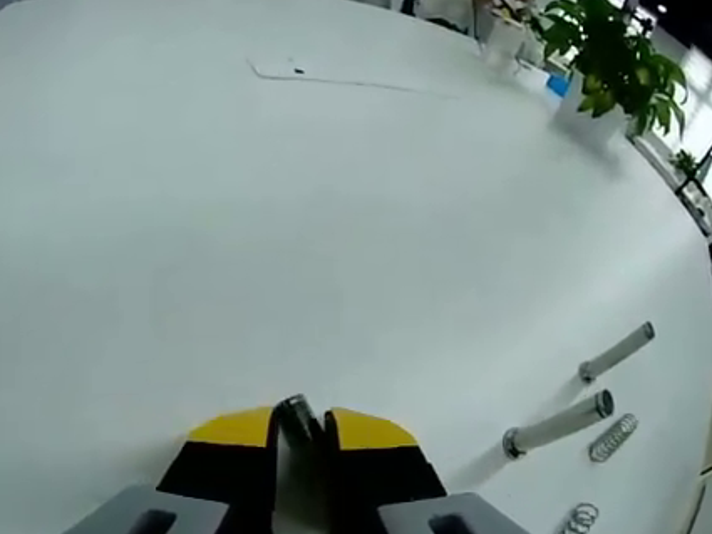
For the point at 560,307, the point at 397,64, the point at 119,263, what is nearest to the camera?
the point at 119,263

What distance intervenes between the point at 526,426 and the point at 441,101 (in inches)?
14.92

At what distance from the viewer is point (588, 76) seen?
50.3cm

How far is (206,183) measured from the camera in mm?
184

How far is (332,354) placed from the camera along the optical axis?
0.150 m

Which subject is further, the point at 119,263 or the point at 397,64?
the point at 397,64

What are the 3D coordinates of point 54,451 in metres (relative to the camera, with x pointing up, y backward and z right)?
(-0.070, -0.080, -0.105)

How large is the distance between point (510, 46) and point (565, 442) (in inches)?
34.75

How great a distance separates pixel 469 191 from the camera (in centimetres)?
27.7

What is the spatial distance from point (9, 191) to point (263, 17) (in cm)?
47.2

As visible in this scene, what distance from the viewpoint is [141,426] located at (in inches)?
4.01

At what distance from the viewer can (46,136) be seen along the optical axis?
6.29 inches

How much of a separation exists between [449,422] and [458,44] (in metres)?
1.001

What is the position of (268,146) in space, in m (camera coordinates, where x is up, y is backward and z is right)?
(0.081, -0.224, -0.058)

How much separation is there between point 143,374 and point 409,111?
1.103 ft

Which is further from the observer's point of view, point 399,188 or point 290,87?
point 290,87

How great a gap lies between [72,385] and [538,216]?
357mm

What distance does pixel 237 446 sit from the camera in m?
0.080

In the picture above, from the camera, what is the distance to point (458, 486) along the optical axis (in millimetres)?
129

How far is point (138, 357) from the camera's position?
0.116 m

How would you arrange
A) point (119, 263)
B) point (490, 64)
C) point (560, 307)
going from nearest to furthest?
point (119, 263)
point (560, 307)
point (490, 64)

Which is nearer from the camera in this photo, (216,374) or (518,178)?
(216,374)

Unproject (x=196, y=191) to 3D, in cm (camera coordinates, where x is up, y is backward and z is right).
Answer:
(4.1, -17.8, -8.7)
